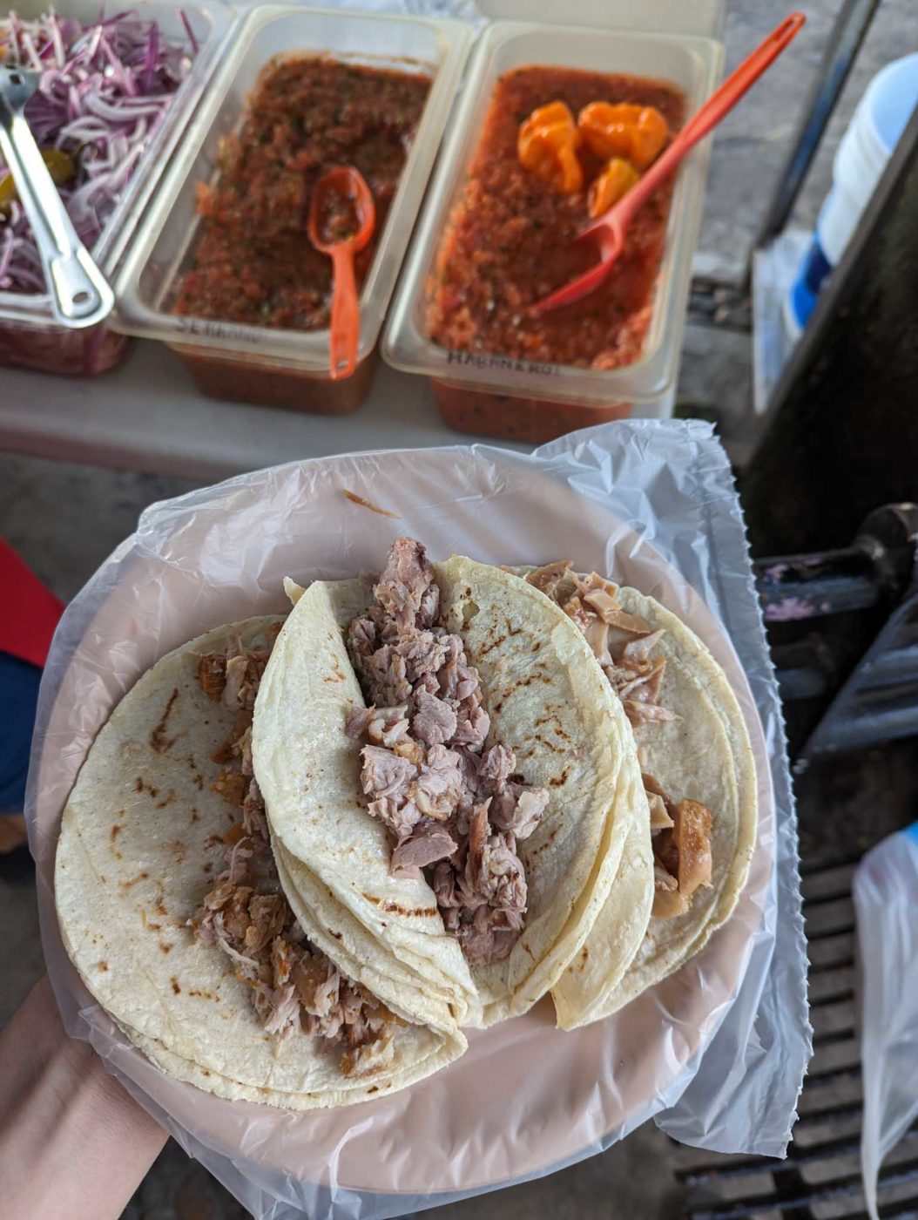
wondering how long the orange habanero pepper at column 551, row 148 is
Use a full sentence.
The estimated length of the orange habanero pepper at column 551, row 148 is 0.046 meters.
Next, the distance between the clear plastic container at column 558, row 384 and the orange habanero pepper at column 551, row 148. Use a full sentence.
The clear plastic container at column 558, row 384 and the orange habanero pepper at column 551, row 148 are 0.148 meters apart.
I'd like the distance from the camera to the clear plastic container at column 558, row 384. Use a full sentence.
Looking through the camera, the clear plastic container at column 558, row 384 is about 0.499 meters away.
